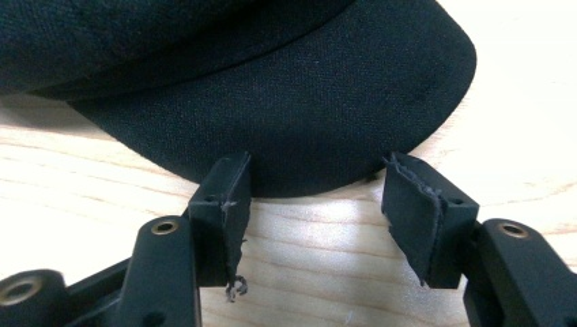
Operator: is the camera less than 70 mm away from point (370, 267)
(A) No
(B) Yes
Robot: A
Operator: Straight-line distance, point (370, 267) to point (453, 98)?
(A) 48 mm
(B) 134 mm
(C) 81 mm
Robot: C
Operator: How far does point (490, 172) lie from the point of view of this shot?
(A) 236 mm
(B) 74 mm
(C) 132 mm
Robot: C
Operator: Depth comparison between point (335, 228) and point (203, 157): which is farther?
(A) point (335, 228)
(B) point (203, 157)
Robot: A
